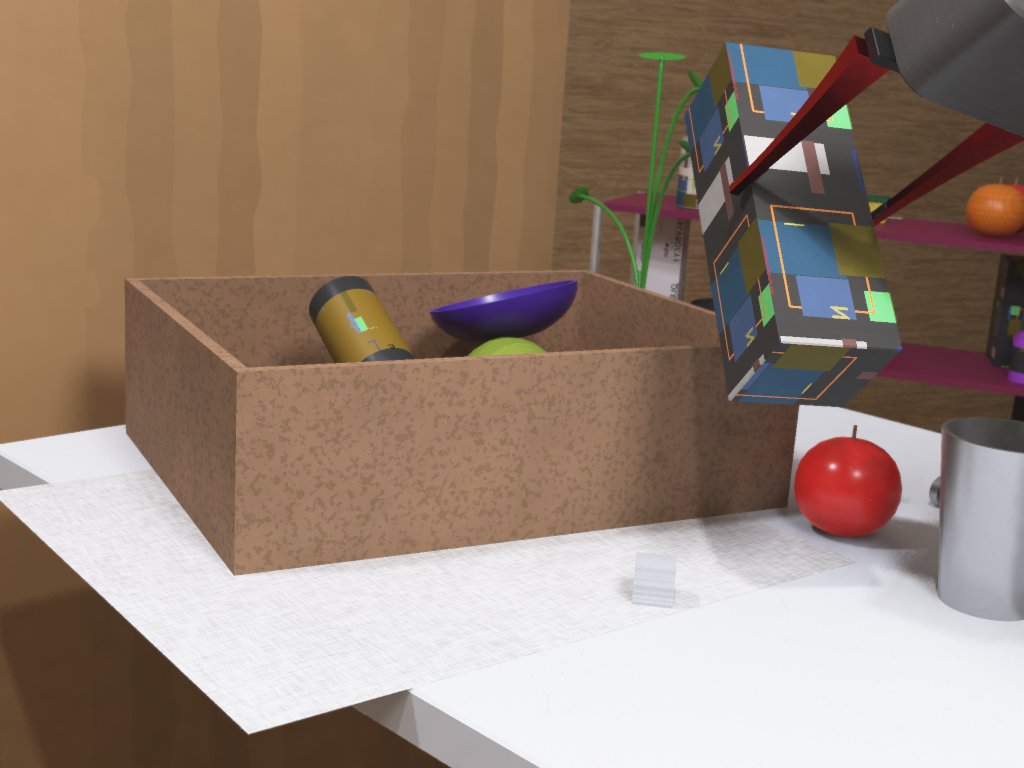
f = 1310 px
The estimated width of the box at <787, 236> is 96 millimeters.
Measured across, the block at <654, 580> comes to 22 millimeters.
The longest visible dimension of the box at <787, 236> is 210 millimeters.
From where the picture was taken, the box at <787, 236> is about 698 millimeters away.
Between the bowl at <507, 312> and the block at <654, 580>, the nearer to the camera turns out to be the block.
